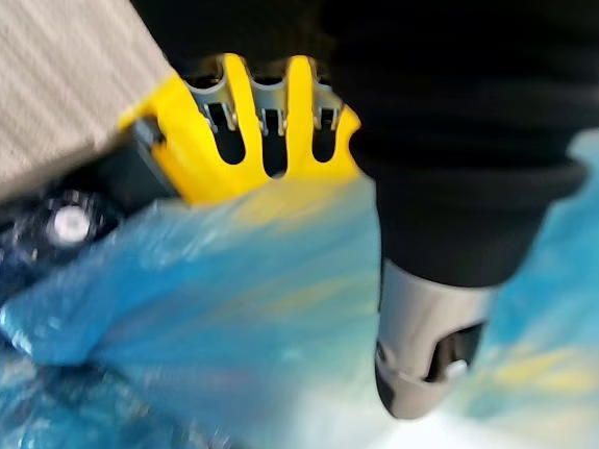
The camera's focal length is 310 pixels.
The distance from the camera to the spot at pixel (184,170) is 25.2 centimeters.
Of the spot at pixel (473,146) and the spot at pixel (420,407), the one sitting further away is the spot at pixel (420,407).
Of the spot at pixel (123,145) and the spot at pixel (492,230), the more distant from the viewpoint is the spot at pixel (123,145).
